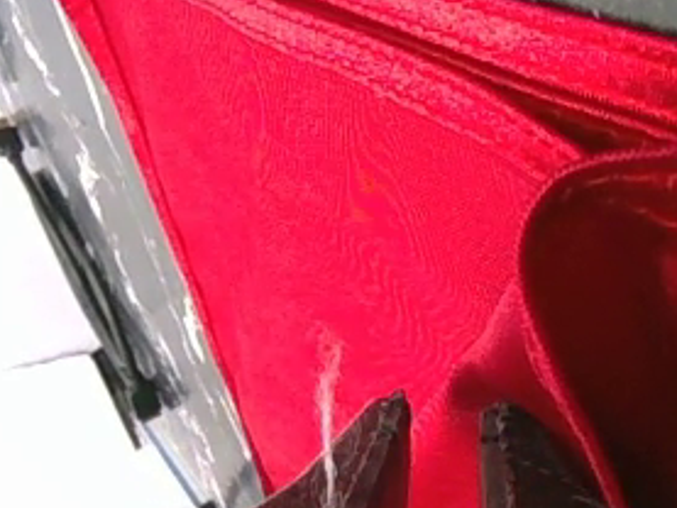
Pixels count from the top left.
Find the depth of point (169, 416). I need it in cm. About 59.1 cm
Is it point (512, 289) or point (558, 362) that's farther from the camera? Point (512, 289)
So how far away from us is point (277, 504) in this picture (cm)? About 10.4 cm
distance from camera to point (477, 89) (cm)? About 11.6 cm
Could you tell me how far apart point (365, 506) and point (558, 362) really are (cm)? About 2.6 cm
